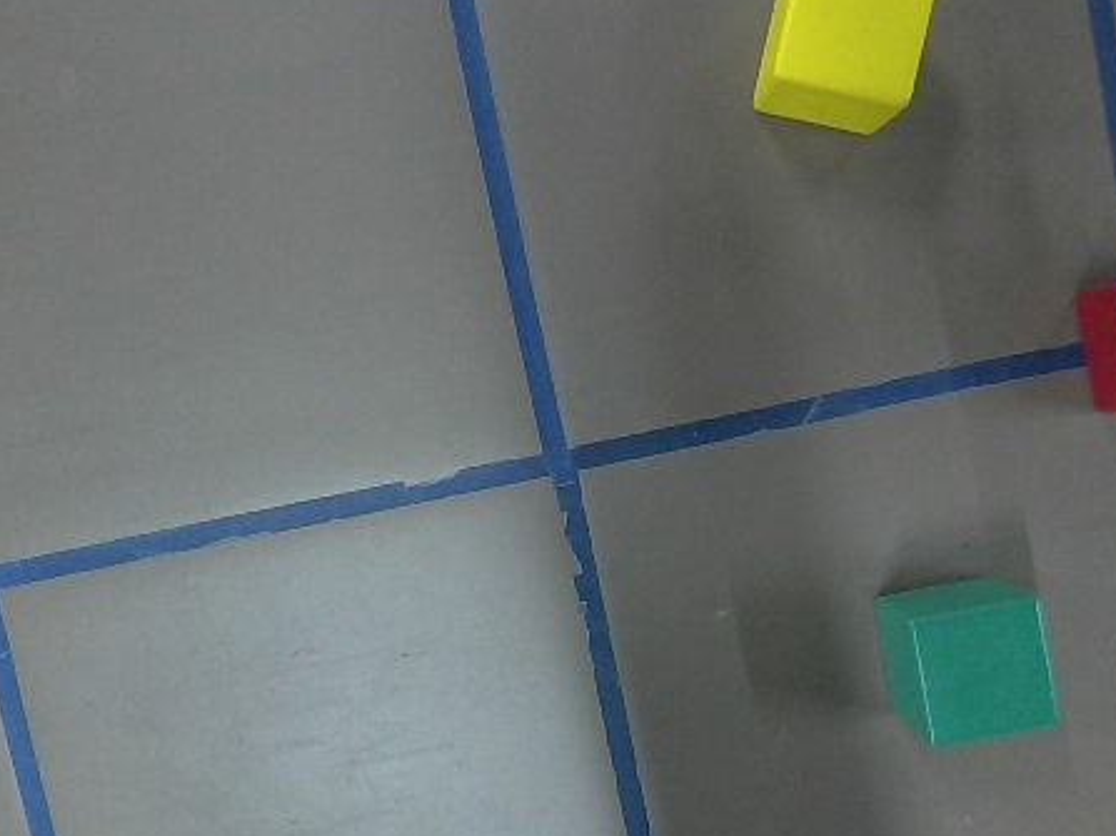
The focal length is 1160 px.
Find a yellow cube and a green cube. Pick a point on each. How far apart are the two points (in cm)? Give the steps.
Yellow cube: at (850, 16), depth ≈ 39.9 cm
Green cube: at (962, 642), depth ≈ 42.3 cm
Difference in the image plane ≈ 22.4 cm
Depth difference = 42.3 - 39.9 = 2.4 cm
Distance = √(difference in the image plane² + depth difference²) = √(22.4² + 2.4²) = 22.5 cm
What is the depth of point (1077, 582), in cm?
47.0
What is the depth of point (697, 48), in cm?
45.0
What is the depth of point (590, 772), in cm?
47.6
